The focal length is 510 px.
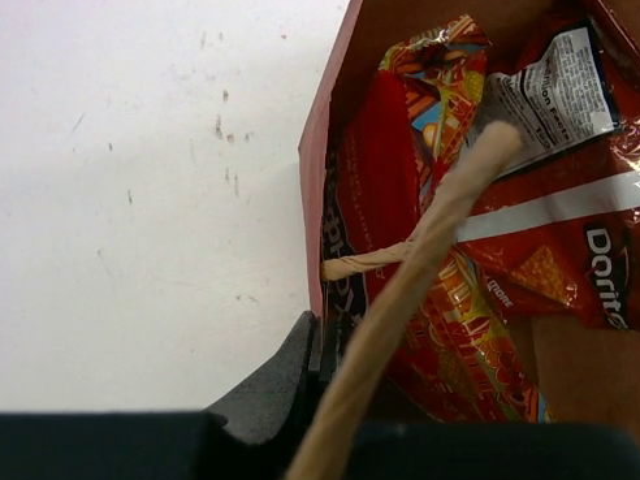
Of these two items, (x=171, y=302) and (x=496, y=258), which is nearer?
(x=496, y=258)

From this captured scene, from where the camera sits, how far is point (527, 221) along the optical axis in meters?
0.262

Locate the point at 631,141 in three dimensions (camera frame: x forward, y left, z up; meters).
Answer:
(0.196, -0.125, 0.040)

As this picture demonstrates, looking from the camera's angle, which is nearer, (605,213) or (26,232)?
(605,213)

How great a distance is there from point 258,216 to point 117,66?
187mm

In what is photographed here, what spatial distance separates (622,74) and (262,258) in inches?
11.22

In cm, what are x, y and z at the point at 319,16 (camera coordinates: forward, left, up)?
(44.1, 0.0, 19.1)

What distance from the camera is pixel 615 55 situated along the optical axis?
0.196 meters

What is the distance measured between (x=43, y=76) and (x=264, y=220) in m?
0.243

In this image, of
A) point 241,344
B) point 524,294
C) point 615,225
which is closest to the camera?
point 615,225

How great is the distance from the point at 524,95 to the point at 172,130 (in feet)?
1.007

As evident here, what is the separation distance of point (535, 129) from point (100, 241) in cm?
35.2

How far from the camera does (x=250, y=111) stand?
0.435m

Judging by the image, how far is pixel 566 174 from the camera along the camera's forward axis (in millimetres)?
230

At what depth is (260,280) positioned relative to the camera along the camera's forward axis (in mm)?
410

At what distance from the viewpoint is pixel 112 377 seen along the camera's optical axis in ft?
1.356

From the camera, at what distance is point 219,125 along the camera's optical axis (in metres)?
0.437

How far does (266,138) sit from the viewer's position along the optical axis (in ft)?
1.408

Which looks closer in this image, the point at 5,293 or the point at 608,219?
the point at 608,219

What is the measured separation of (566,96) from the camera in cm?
20.9

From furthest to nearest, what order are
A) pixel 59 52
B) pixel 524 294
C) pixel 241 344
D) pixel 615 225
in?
pixel 59 52
pixel 241 344
pixel 524 294
pixel 615 225

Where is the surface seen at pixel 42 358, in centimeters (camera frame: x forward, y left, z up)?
(42.4, 22.8, -9.8)

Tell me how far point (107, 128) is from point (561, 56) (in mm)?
373
